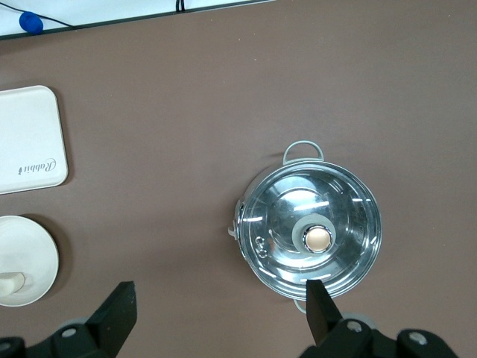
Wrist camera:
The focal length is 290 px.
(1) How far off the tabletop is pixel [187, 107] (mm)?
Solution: 0 millimetres
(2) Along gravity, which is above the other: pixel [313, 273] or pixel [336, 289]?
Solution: pixel [336, 289]
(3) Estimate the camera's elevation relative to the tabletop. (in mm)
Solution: 622 millimetres
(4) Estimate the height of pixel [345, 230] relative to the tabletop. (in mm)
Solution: 67 millimetres
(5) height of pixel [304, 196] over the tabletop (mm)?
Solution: 28 millimetres
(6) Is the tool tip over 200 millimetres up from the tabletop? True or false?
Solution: true
